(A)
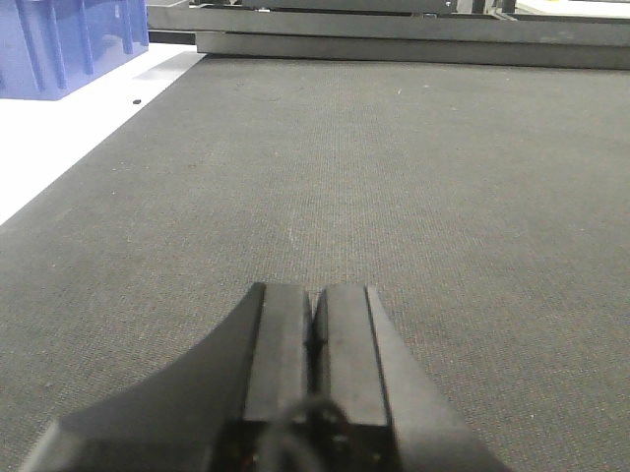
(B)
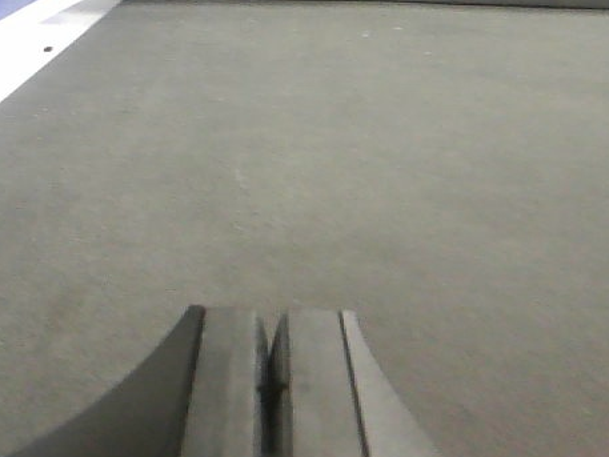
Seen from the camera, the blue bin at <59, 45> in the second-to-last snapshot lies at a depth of 77 centimeters.
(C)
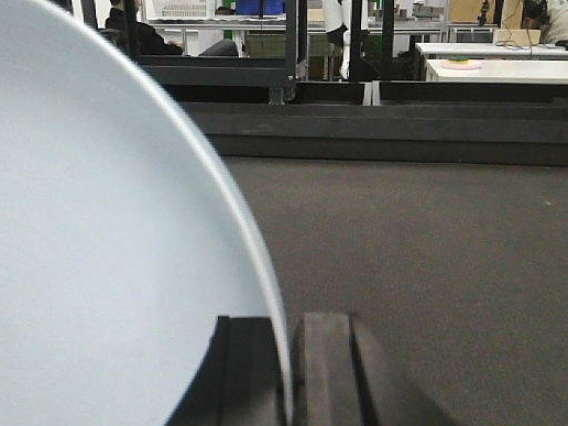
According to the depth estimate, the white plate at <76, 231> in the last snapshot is 14 centimeters from the camera.
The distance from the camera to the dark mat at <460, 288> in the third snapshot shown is 59 centimeters.
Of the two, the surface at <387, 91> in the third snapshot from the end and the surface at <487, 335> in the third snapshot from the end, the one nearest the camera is the surface at <487, 335> in the third snapshot from the end.
